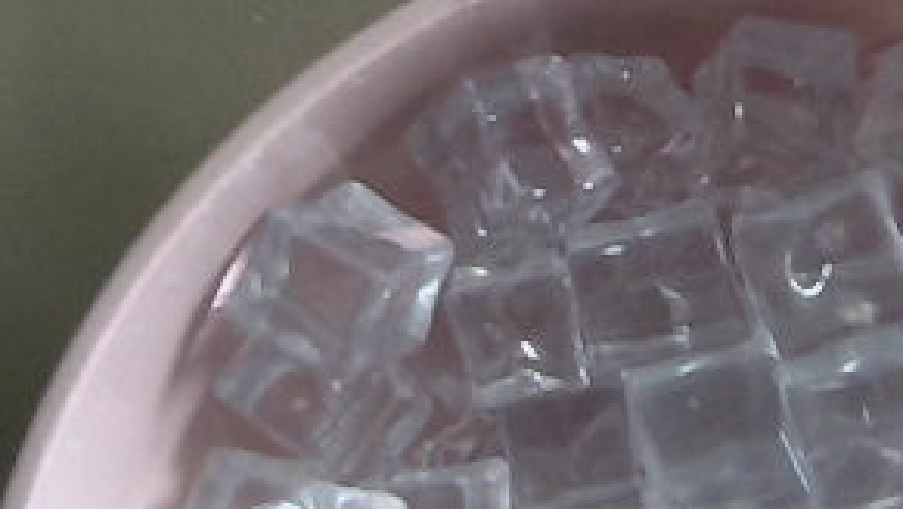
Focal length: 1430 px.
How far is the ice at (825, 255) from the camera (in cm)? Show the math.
Physical span ≈ 2.2 cm
Edge pixels: (807, 193), (849, 333)
Span in pixels = √((849 − 807)² + (333 − 193)²) = 146 px
Depth = focal length × physical span / span in pixels = 1430 × 2.2 / 146 = 21.5 cm
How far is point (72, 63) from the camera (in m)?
0.264
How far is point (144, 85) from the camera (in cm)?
26.5
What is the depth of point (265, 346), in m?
0.210
